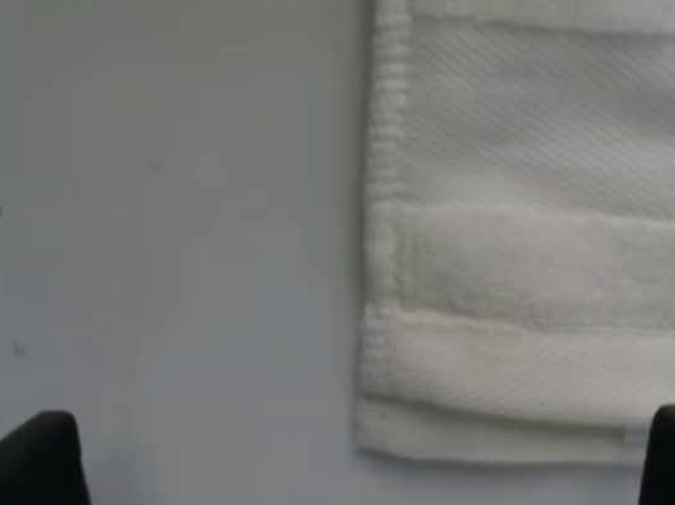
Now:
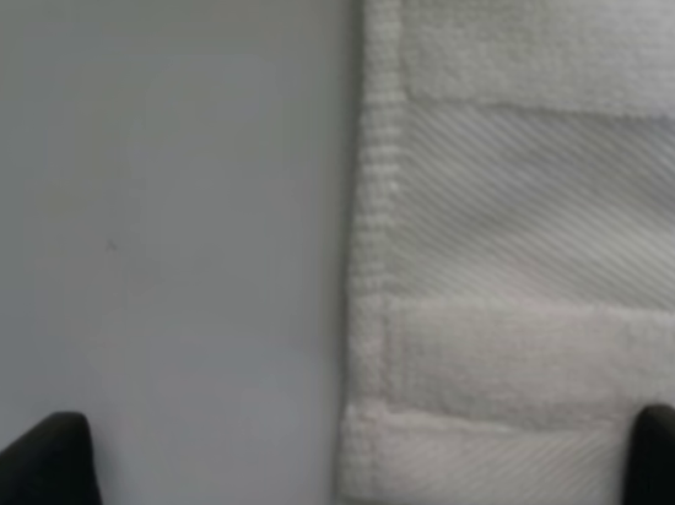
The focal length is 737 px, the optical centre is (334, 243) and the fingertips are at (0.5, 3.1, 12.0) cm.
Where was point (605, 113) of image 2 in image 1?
[588, 30]
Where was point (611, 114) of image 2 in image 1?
[593, 31]
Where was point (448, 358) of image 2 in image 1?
[455, 258]
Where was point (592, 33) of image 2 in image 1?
out of view
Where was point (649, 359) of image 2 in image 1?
[641, 263]
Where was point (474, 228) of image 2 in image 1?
[475, 140]
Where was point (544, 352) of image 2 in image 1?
[542, 253]
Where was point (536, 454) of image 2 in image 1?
[540, 353]
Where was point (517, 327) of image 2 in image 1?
[516, 230]
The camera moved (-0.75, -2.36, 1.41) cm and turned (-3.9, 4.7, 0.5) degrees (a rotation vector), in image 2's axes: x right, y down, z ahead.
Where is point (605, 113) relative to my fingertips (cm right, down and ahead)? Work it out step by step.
Same point in image 1: (588, 30)
Lens distortion: small
Corrected for the turn = (588, 30) rotated by (3.9, -4.7, -0.5) degrees = (525, -22)
Parallax in y = -22 − 113 = -135 px
Pixels from centre = -22 − 243 = -265 px
Depth = (focal length × move down − pixels from centre × move ahead) / parallax = (737 × (-2.36) − (-265) × 1.41) / (-135) = (-1739.32 − (-373.65)) / (-135) = -1365.67 / (-135) = 10.1 cm
Right of the camera = (x − centre x) × depth / focal length = (605 − 334) × 10.1 / 737 = 3.7 cm
Down from the camera = (y − centre y) × depth / focal length = (113 − 243) × 10.1 / 737 = -1.8 cm
Offset = (right, down, depth) − fingertips = (3.7, -1.8, 10.1) − (0.5, 3.1, 12.0) = (3.2, -4.9, -1.9) cm
If I closed now, would that point be between the fingertips? no
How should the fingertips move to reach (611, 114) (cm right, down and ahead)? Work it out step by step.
Same point in image 1: (593, 31)
Lens distortion: small
Corrected for the turn = (593, 31) rotated by (3.9, -4.7, -0.5) degrees = (530, -20)
Parallax in y = -20 − 114 = -134 px
Pixels from centre = -20 − 243 = -263 px
Depth = (focal length × move down − pixels from centre × move ahead) / parallax = (737 × (-2.36) − (-263) × 1.41) / (-134) = (-1739.32 − (-370.83)) / (-134) = -1368.49 / (-134) = 10.2 cm
Right of the camera = (x − centre x) × depth / focal length = (611 − 334) × 10.2 / 737 = 3.8 cm
Down from the camera = (y − centre y) × depth / focal length = (114 − 243) × 10.2 / 737 = -1.8 cm
Offset = (right, down, depth) − fingertips = (3.8, -1.8, 10.2) − (0.5, 3.1, 12.0) = (3.3, -4.9, -1.8) cm
If I closed now, would that point be between the fingertips? no
